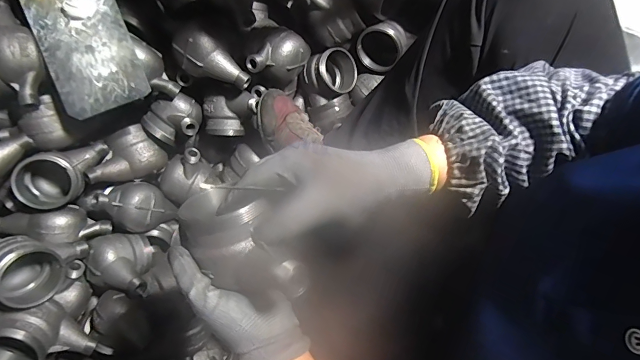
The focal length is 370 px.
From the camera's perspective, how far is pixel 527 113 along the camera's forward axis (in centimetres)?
30.7

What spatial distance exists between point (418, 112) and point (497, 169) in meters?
0.175

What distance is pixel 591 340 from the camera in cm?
19.3

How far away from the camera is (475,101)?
0.324m

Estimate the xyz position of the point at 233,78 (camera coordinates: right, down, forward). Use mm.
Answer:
(-129, -152, 560)

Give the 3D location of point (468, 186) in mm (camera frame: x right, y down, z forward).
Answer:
(120, 5, 303)

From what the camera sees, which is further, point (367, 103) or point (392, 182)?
point (367, 103)

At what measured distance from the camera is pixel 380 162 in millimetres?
296

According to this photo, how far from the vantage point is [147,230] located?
0.626m

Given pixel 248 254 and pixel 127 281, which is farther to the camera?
pixel 127 281

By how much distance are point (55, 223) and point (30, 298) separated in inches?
4.50

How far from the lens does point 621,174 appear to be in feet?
0.688

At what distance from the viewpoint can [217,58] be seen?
0.548 m

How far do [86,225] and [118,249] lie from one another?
7.3 cm

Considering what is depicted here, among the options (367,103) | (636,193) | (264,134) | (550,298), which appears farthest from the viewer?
(264,134)

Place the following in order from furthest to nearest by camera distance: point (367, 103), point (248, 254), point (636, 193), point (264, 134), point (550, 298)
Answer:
point (264, 134), point (367, 103), point (248, 254), point (550, 298), point (636, 193)

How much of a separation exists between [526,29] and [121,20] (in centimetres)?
50.1

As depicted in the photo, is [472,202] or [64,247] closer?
[472,202]

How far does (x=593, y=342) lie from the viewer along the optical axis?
19.1cm

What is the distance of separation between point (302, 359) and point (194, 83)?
1.494 ft

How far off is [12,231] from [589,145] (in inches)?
28.46

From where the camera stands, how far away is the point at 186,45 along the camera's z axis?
538 millimetres

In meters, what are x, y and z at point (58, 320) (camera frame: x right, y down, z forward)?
(-0.355, 0.190, 0.509)
